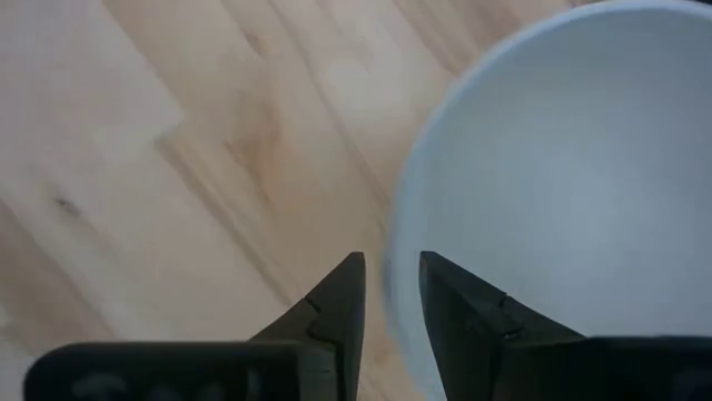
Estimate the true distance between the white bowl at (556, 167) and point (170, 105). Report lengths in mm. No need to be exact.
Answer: 182
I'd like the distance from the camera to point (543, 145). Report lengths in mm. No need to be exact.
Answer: 160
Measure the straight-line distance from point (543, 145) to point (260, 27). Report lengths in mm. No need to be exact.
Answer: 139
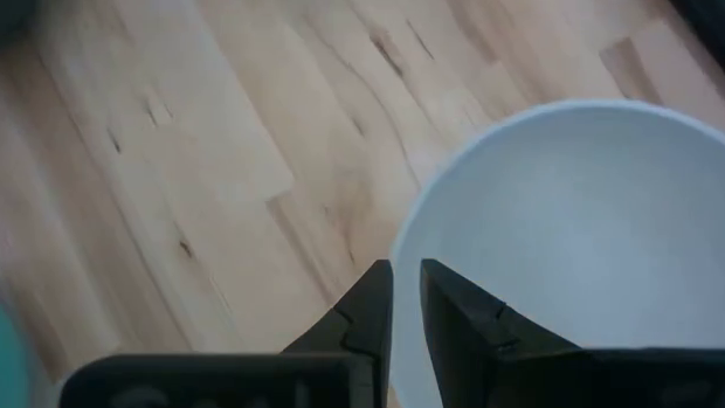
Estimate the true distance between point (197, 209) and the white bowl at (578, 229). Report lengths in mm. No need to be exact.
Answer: 205
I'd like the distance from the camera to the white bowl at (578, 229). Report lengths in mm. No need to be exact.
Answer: 190
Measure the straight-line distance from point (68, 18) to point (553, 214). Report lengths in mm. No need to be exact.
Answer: 306
